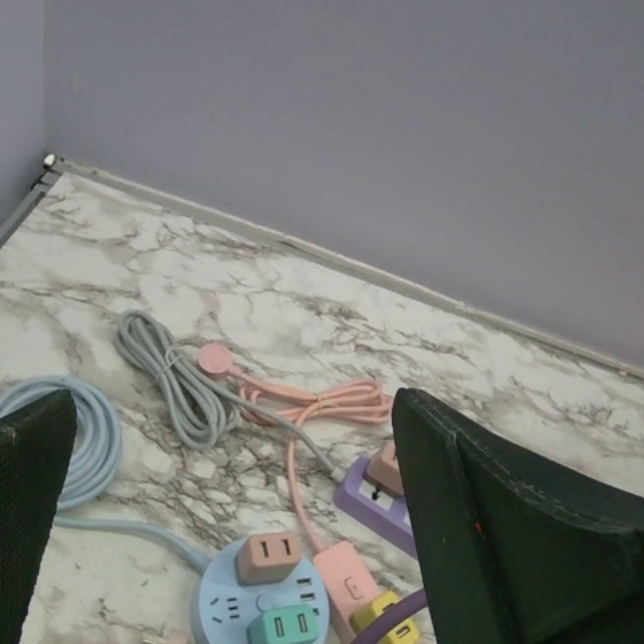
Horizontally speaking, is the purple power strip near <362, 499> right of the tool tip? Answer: yes
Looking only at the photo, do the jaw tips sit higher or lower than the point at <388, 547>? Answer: higher
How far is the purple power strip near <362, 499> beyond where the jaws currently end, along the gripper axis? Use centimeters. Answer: 14.3
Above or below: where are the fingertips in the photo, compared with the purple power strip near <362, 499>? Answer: above
